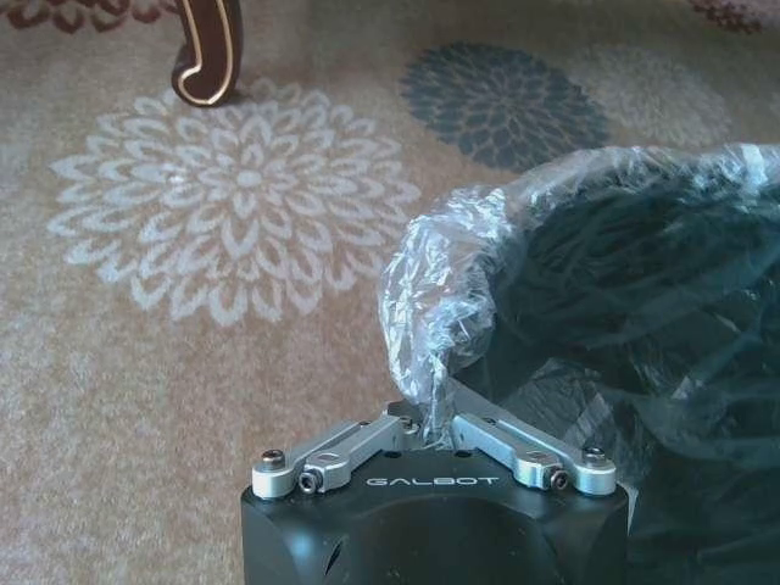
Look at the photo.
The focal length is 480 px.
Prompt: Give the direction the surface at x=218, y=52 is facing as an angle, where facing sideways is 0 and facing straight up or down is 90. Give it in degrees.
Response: 0

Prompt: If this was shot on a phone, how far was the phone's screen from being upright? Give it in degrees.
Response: 54

